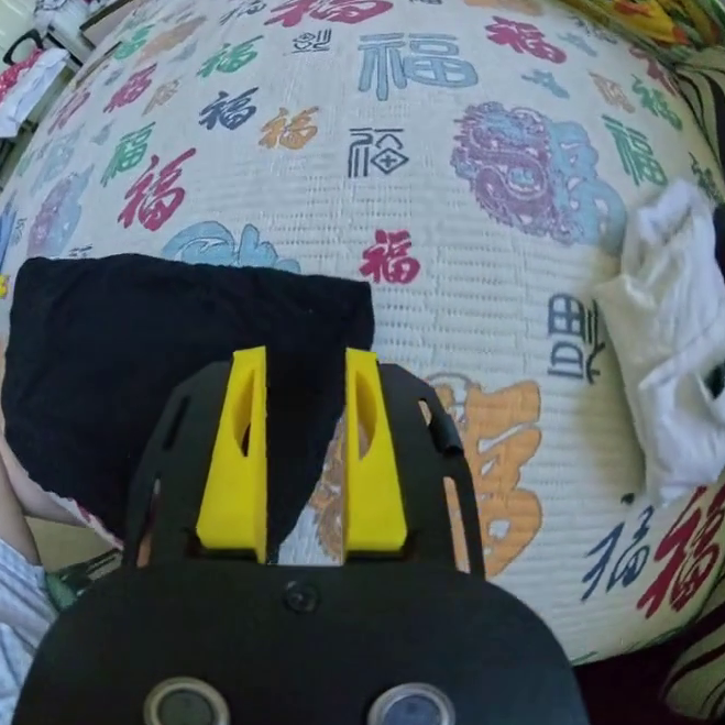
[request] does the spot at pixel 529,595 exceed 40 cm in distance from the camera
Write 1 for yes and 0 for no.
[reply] 0
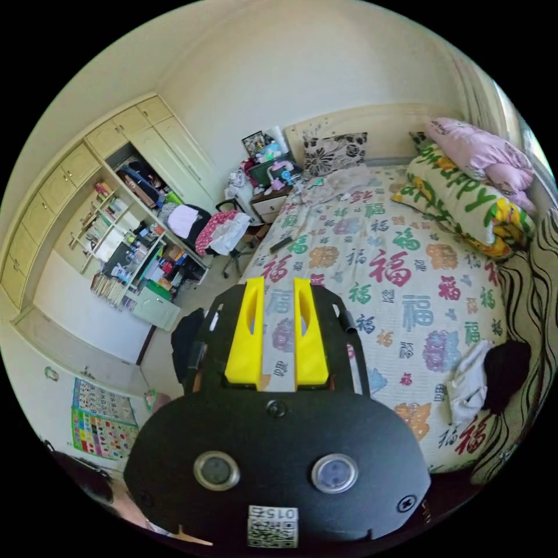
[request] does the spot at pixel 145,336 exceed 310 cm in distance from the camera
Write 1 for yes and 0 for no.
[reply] 0
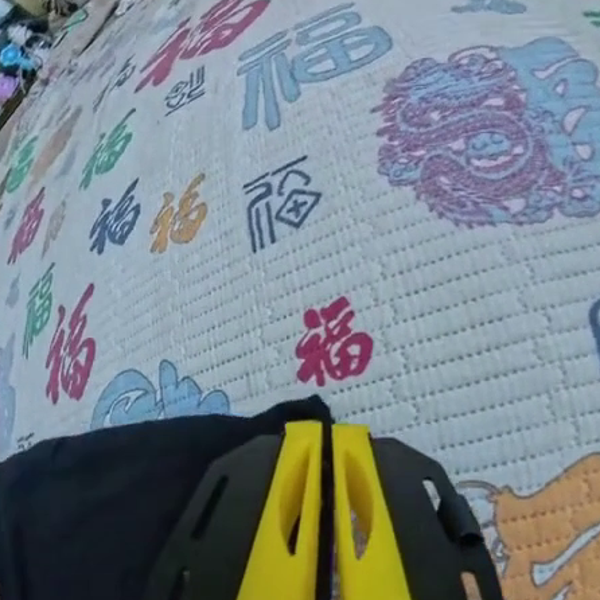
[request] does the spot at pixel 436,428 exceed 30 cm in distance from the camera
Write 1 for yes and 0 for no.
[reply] 0
